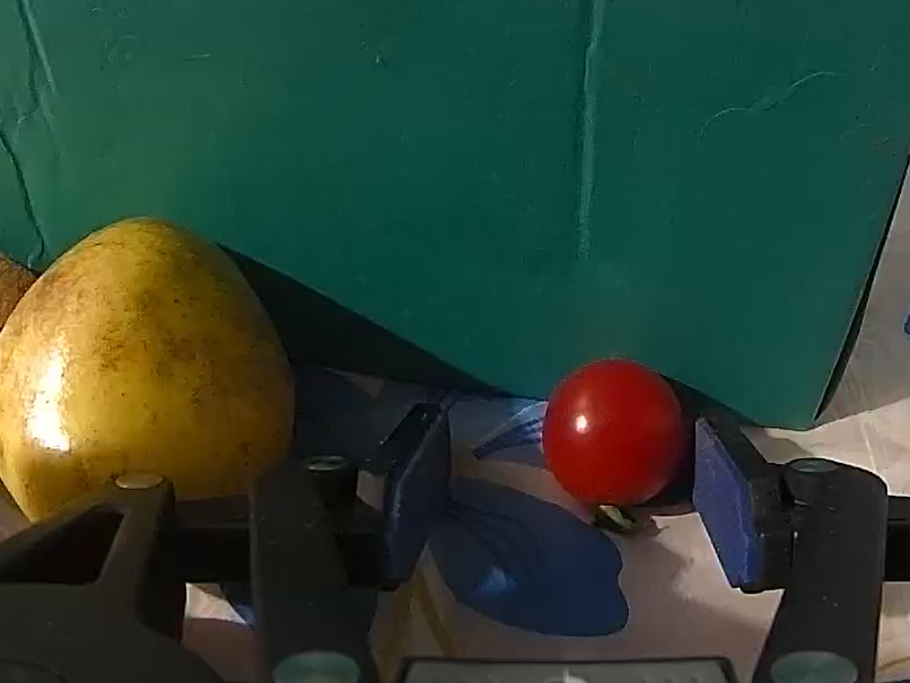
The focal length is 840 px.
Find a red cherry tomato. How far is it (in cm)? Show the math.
Location: (612, 435)
Edge pixels: (613, 359), (613, 504)
Size in the image = 504 − 359 = 145 px
Physical size ≈ 2.7 cm
Distance = focal length × physical size / size in the image = 840 × 2.7 / 145 = 15.6 cm
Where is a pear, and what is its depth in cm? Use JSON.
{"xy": [142, 359], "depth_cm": 11.5}
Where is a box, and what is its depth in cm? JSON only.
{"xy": [537, 47], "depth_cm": 12.1}
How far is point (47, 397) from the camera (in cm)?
10.9
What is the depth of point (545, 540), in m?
0.15
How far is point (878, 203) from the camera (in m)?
0.13
